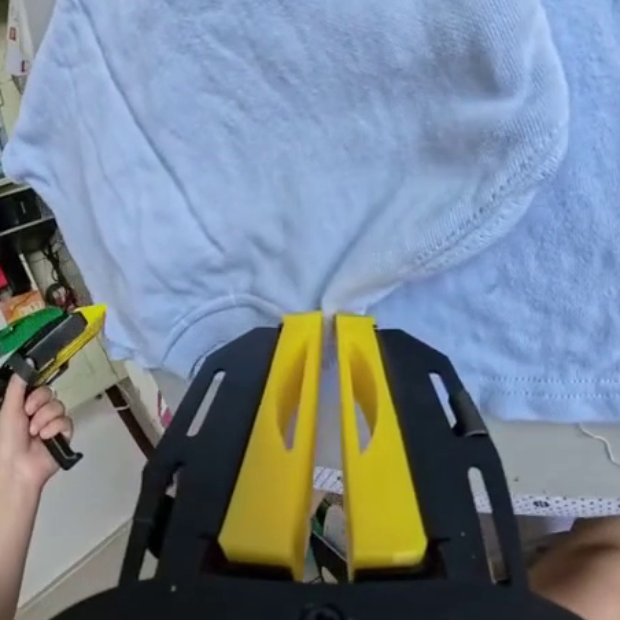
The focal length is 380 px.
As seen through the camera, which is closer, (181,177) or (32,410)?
(181,177)

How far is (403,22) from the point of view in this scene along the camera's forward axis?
130 millimetres

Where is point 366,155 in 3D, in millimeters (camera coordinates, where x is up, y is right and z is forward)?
(75, 27, 178)

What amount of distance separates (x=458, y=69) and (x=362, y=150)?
2.42 inches

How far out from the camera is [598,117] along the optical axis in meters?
0.118

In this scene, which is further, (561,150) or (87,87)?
(87,87)

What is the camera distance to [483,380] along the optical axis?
19.8 cm

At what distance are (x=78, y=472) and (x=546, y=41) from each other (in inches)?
121.48

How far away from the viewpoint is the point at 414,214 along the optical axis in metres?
0.174

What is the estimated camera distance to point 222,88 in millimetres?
200

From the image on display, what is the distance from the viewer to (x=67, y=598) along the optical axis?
1855 mm

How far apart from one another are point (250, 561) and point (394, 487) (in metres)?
0.030

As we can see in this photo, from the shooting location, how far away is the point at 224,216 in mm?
256

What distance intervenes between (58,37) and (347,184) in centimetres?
35.4

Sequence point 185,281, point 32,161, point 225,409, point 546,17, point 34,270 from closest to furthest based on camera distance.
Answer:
point 225,409
point 546,17
point 185,281
point 32,161
point 34,270

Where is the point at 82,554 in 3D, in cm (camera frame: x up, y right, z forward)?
(-177.9, -170.7, 220.1)

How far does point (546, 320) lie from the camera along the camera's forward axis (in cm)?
16.8

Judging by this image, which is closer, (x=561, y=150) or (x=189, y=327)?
(x=561, y=150)

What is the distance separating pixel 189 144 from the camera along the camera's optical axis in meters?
0.240

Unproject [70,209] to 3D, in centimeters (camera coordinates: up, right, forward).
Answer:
(13.4, -31.3, 43.9)

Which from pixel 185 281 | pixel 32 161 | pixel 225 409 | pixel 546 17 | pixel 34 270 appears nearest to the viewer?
pixel 225 409

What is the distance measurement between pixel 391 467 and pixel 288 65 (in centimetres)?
18.5

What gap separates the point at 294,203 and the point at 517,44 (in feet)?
0.467
